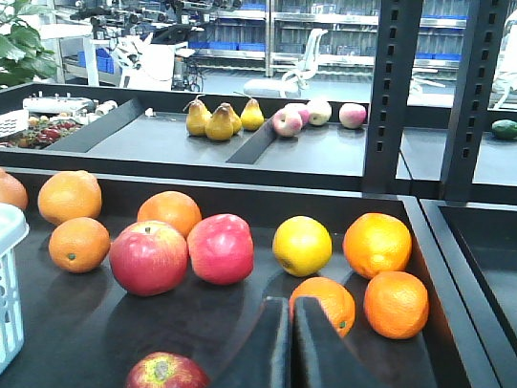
I'm about to grab the lemon at (302, 246). How wide is it, in centimeters? Leave out the unit.
7.8
Checking: how far is the lemon at (302, 246) from the basket at (7, 228), in centimeters? Leave out the unit.
33.6
For this photo, is the basket at (7, 228) or the lemon at (302, 246) closer to the camera?
basket
